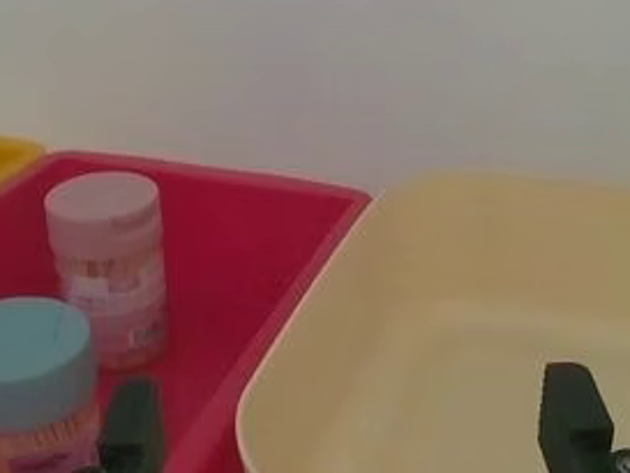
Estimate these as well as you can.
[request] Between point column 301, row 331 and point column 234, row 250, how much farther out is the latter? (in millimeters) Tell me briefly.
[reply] About 138 mm further away.
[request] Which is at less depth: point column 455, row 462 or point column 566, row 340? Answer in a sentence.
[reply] It looks like point column 455, row 462 is nearer.
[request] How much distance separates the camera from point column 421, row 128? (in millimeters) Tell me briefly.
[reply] Depth: 516 mm.
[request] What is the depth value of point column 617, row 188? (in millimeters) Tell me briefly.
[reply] 431 mm, roughly.
